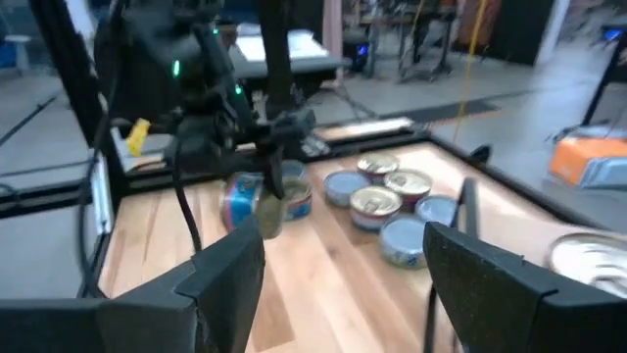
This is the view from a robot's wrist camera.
1. Is the tin at [375, 201] too wide for a 7 in grip? Answer yes or no.
No.
2. In the camera's frame, what displacement brings the ringed lid at [377, 163] to where the tin at [375, 201] is? Give left/right, up/down and forward/back.
Left 1.0 in; down 2.7 in; back 4.7 in.
3. To sit in the horizontal centre of the image, should the blue lid at [436, 207] move right or left?
Left.
